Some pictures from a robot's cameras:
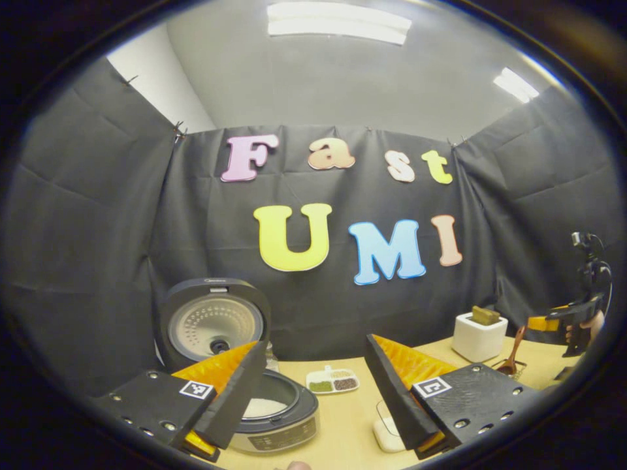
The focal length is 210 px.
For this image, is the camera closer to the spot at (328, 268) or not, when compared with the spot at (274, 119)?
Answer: Yes
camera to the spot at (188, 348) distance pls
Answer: About 12.7 in
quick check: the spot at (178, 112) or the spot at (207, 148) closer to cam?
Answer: The spot at (207, 148)
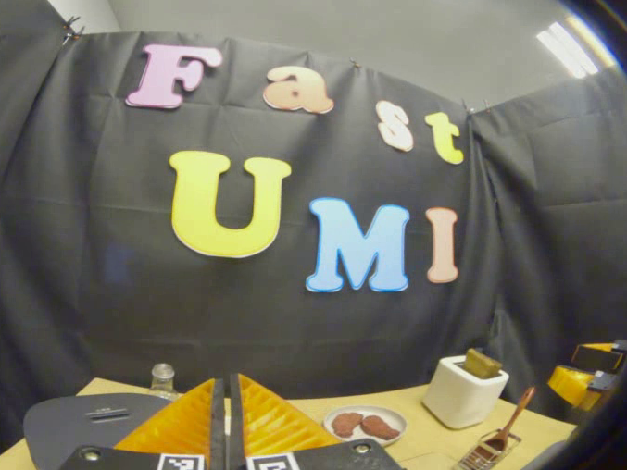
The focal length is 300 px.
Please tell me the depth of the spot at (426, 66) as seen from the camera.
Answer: About 74.3 in
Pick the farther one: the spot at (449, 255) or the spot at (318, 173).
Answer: The spot at (449, 255)
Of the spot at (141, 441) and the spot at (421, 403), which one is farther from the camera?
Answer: The spot at (421, 403)
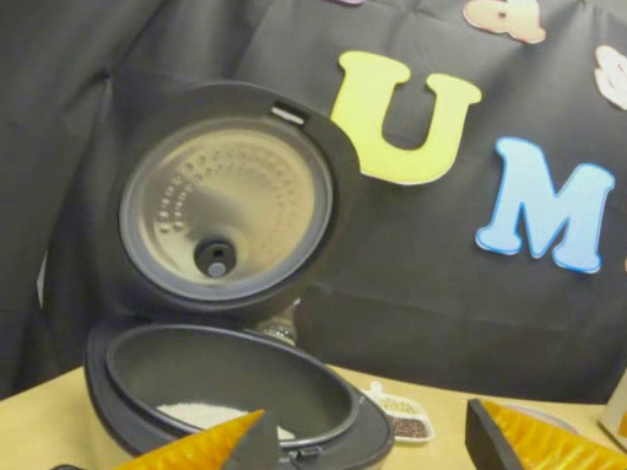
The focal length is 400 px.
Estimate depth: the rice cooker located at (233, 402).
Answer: About 15.7 in
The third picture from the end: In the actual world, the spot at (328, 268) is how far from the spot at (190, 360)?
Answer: About 28.0 in
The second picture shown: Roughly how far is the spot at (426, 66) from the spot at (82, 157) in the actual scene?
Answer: About 95.5 in
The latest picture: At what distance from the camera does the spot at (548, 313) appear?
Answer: About 34.5 in
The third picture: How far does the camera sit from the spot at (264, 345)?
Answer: About 16.4 in
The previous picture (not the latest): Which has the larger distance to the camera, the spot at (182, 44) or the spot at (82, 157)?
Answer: The spot at (182, 44)
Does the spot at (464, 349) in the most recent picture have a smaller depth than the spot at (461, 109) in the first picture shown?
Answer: Yes
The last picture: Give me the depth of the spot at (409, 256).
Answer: About 34.3 in
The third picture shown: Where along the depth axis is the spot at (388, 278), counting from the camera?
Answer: About 34.2 in
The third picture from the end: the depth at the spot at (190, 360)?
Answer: About 12.3 in
